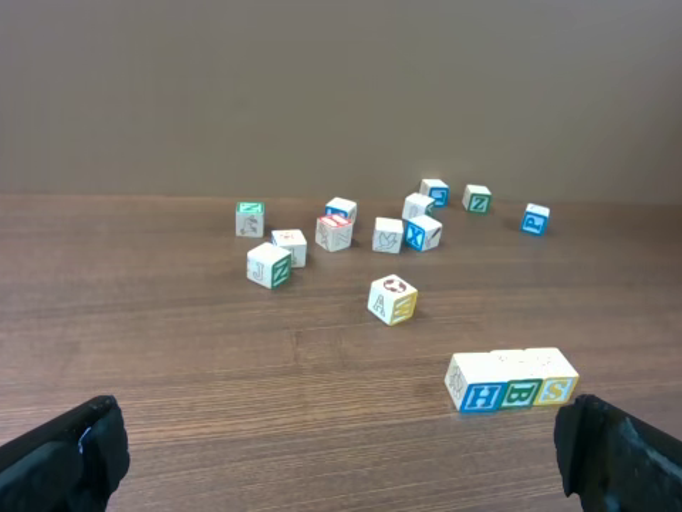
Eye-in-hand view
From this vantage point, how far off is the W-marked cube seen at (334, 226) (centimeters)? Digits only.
50.1
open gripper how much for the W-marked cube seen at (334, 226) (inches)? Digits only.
1.5
